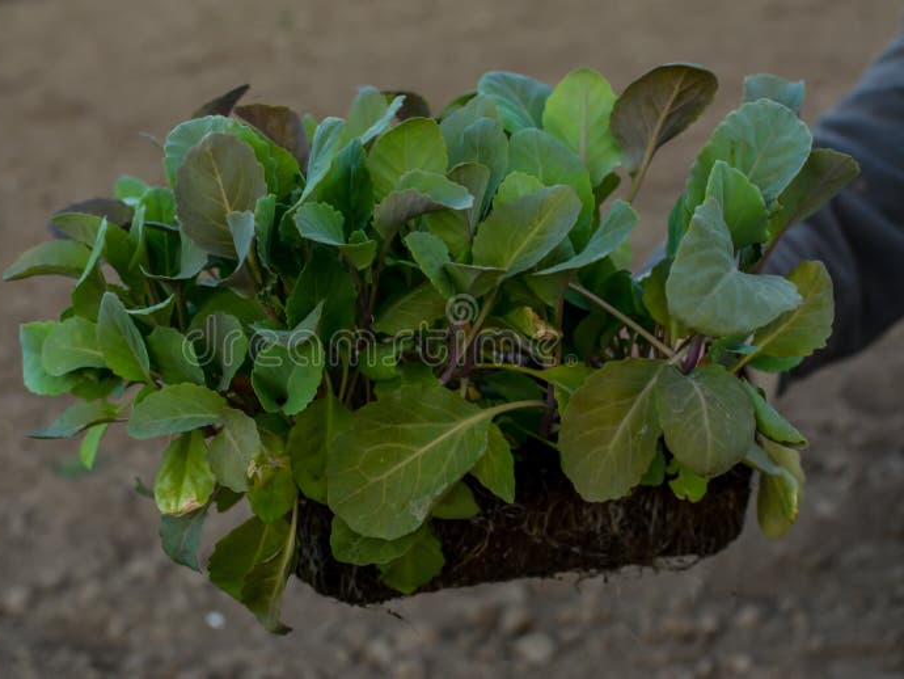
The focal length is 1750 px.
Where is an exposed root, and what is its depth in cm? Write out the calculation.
Pixel: (544, 535)
Endpoints: (300, 562), (744, 511)
Size in the image = sqrt((744 - 300)^2 + (562 - 511)^2) = 447 px
Physical size: about 21.9 cm
Distance = focal length * physical size / size in the image = 1750 * 21.9 / 447 = 85.7 cm
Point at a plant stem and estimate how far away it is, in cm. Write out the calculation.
Pixel: (624, 319)
Endpoints: (570, 283), (674, 355)
Size in the image = sqrt((674 - 570)^2 + (355 - 283)^2) = 126 px
Physical size: about 5.9 cm
Distance = focal length * physical size / size in the image = 1750 * 5.9 / 126 = 81.9 cm
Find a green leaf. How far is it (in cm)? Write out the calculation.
Pixel: (404, 458)
Endpoints: (337, 514), (506, 405)
Size in the image = sqrt((506 - 337)^2 + (514 - 405)^2) = 201 px
Physical size: about 9.2 cm
Distance = focal length * physical size / size in the image = 1750 * 9.2 / 201 = 80.1 cm
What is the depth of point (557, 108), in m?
0.871
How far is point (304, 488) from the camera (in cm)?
81.5
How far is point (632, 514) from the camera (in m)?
0.855
